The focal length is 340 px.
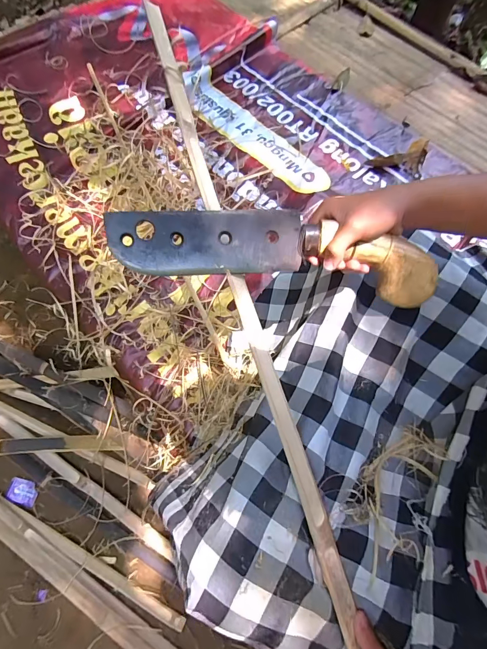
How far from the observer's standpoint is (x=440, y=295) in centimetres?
44.9

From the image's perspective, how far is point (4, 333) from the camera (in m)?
1.11

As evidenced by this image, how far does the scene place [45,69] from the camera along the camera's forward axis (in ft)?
2.96

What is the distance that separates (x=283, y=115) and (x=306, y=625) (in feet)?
3.20

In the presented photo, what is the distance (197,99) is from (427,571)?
39.80 inches

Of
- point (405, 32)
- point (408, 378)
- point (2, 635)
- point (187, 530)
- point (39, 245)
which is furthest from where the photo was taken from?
point (405, 32)

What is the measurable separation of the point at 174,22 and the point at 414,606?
141.6cm

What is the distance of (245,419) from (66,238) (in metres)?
0.55

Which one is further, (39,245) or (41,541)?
(41,541)

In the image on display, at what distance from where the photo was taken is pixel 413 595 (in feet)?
1.10

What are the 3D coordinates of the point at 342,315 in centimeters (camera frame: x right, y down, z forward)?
(12.8, -1.2, 44.1)

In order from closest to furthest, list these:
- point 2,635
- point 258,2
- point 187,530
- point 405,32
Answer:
point 187,530
point 2,635
point 405,32
point 258,2

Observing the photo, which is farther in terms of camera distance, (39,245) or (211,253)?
(39,245)

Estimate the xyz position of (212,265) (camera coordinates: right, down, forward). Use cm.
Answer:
(-3.4, -6.7, 38.0)

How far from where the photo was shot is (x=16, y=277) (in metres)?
1.18

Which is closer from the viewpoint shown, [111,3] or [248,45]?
[248,45]

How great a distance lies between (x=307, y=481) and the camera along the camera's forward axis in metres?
0.36

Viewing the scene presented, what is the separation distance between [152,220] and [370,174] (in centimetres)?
61.9

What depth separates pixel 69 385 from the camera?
0.88 meters

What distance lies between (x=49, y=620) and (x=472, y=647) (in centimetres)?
94.0

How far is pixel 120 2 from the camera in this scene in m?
1.03

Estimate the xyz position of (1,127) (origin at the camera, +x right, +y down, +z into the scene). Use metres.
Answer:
(-0.582, -0.474, 0.816)

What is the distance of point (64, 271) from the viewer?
0.70 m
